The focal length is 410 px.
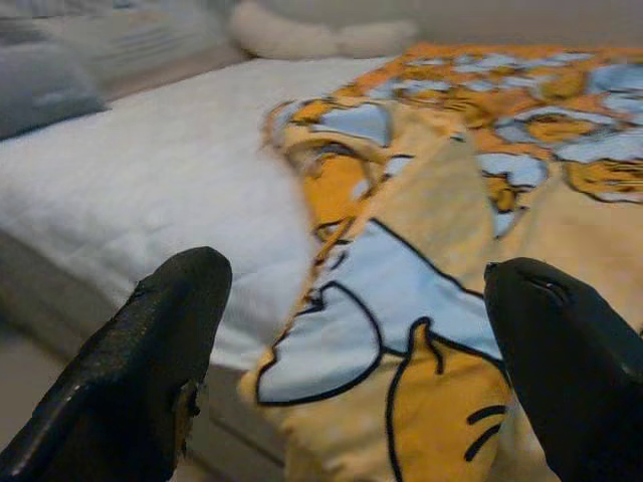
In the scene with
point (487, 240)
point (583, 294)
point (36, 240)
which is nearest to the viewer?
point (583, 294)

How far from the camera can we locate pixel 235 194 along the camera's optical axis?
2.034ft

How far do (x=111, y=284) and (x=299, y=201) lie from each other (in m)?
0.333

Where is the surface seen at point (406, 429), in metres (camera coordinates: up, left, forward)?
(-0.133, -0.057, 0.294)

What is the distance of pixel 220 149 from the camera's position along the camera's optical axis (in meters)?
0.792

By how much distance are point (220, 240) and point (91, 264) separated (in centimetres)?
27.3

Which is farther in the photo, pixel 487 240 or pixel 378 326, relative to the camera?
pixel 487 240

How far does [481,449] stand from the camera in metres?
0.274

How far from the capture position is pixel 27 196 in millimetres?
787

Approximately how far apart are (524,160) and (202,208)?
18.26 inches

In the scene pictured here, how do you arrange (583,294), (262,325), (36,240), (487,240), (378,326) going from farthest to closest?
1. (36,240)
2. (262,325)
3. (487,240)
4. (378,326)
5. (583,294)

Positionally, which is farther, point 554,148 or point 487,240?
point 554,148

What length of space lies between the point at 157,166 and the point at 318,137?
35.4 cm

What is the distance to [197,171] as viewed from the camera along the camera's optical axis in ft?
2.348

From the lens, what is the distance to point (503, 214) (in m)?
0.459

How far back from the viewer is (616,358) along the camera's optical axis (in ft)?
0.203

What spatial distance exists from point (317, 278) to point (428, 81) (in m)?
0.821

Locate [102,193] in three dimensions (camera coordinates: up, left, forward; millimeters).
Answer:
(87, 386, 709)

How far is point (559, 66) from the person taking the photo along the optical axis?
3.371 feet

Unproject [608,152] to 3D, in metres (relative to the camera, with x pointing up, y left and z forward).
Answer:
(0.126, -0.388, 0.563)

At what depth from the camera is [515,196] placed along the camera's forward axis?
0.487 meters

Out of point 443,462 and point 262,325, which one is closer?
point 443,462

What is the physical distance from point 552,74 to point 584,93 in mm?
196
